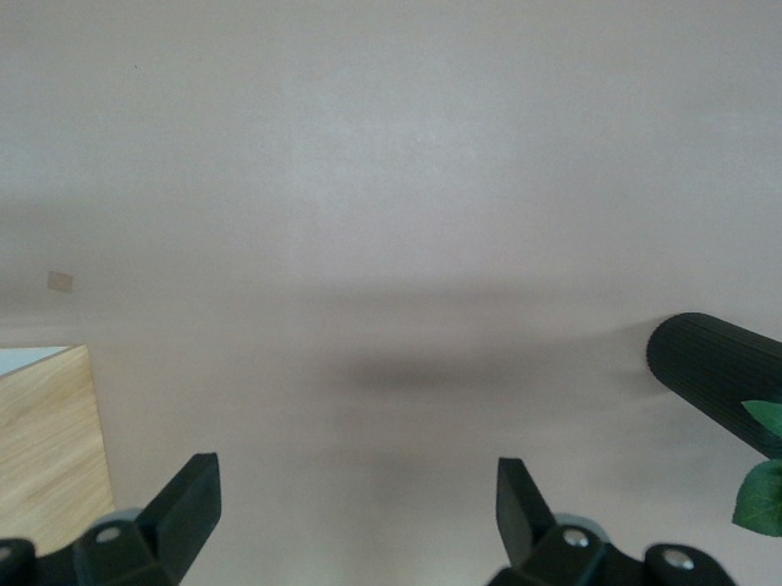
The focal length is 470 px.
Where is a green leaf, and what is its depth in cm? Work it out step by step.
Position in the image: (763, 487)
Opposite edges: (756, 465), (756, 532)
Span in the image = 532 - 465 = 67 px
Real span ~ 4.6 cm
Depth = focal length * real span / span in the image = 470 * 4.6 / 67 = 32.3 cm
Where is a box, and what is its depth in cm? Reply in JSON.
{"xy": [43, 427], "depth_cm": 49.7}
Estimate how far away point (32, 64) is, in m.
0.51
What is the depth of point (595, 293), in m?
0.54
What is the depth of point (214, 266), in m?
0.55
